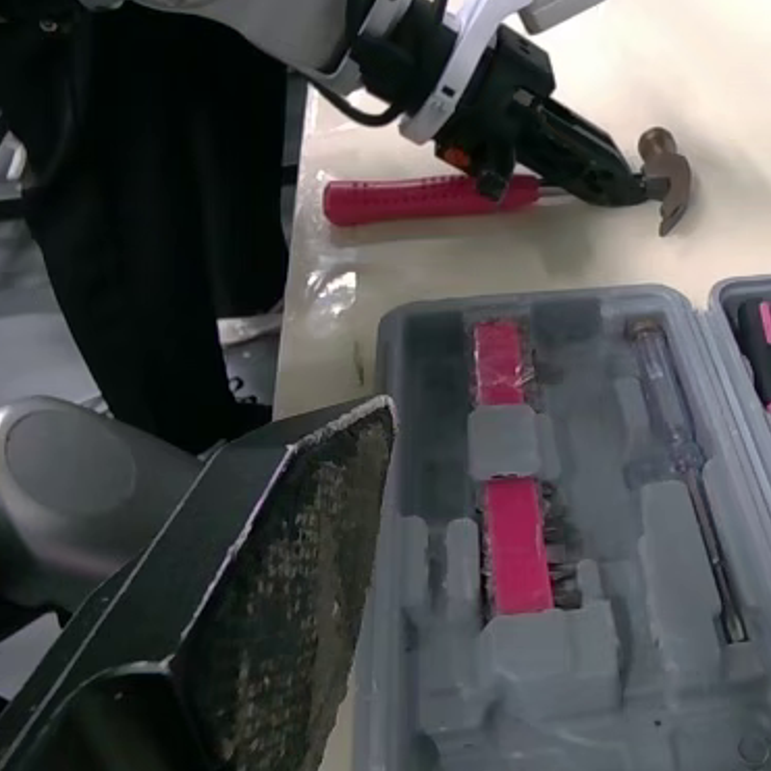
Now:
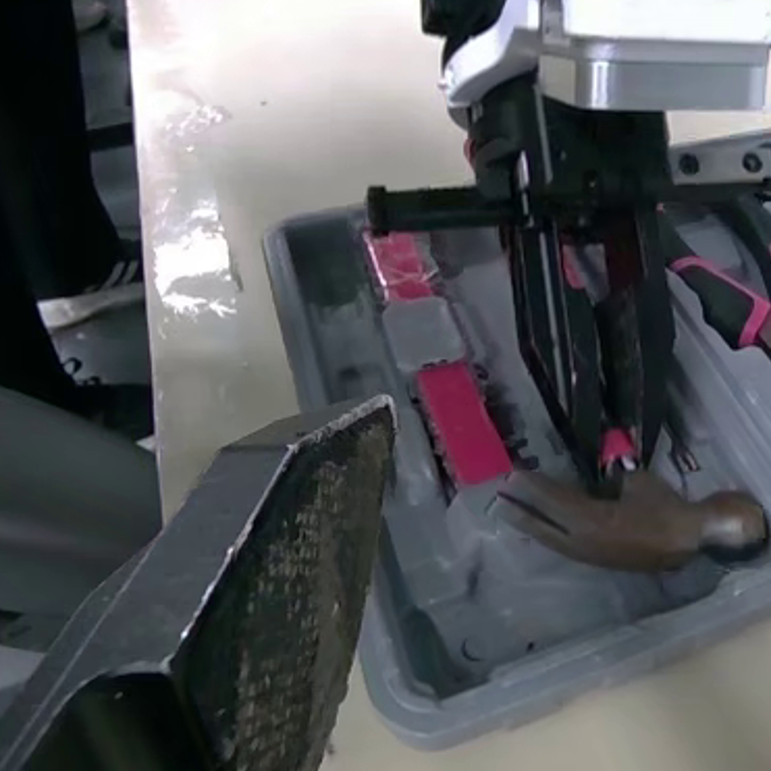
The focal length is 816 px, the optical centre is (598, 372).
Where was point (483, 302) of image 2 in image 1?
[574, 418]
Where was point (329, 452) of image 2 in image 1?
on the gripper
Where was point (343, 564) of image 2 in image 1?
on the gripper
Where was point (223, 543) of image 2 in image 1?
on the gripper
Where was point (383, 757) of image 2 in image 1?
out of view
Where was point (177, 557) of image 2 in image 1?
on the gripper
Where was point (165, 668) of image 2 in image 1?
on the gripper
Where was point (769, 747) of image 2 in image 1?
out of view
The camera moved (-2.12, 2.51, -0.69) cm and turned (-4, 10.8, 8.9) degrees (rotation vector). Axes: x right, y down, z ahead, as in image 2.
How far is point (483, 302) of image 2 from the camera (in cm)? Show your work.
Match in image 1: (574, 418)
Lens distortion: small
Without the rotation = (574, 418) rotated by (4, -10.8, -8.9) degrees = (421, 377)
Shift in y = 377 - 302 = 75 px
Pixels from centre = 377 - 372 = 5 px
Depth = (focal length * move down - pixels from centre * move ahead) / shift = (816 * 2.51 - 5 * (-0.69)) / 75 = (2048.16 - (-3.45)) / 75 = 2051.61 / 75 = 27.4 cm
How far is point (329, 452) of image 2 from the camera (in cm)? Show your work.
Match in image 1: it moves with the camera, so can't triangulate
Depth ~ 8.0 cm
